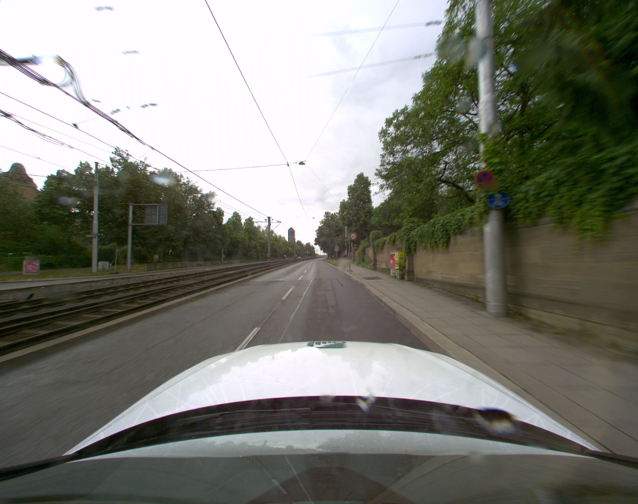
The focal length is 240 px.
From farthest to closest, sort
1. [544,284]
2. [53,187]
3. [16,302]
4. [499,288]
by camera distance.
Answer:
[53,187] → [16,302] → [499,288] → [544,284]

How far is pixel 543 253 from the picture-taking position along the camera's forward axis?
4.42 meters

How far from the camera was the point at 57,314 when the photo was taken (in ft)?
22.3

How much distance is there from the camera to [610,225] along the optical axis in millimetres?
3363

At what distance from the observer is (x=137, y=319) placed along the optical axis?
18.9 feet

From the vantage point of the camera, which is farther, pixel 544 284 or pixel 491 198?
pixel 491 198

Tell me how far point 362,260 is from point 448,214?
64.8 ft

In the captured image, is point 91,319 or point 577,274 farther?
point 91,319

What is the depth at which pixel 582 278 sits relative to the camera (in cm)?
376

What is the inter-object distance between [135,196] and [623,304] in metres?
37.8

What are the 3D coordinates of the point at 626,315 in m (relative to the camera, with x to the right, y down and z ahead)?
(4.00, 0.84, 3.14)

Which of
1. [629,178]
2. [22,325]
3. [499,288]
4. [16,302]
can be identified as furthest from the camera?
[16,302]

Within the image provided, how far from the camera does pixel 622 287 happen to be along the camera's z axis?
3.23 meters

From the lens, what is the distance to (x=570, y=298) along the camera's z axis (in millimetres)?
3919

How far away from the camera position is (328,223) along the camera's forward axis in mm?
79583

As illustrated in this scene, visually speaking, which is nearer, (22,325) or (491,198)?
(491,198)

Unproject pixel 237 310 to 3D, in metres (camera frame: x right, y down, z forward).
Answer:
(-2.35, 1.60, 6.49)

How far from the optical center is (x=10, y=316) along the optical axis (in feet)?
19.7

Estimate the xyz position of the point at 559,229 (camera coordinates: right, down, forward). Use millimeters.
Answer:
(4049, -360, 4093)

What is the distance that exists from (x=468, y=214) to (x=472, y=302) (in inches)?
89.8

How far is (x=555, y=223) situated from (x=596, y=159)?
1.15 m

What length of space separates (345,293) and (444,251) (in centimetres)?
377

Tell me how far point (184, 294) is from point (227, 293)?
177 cm
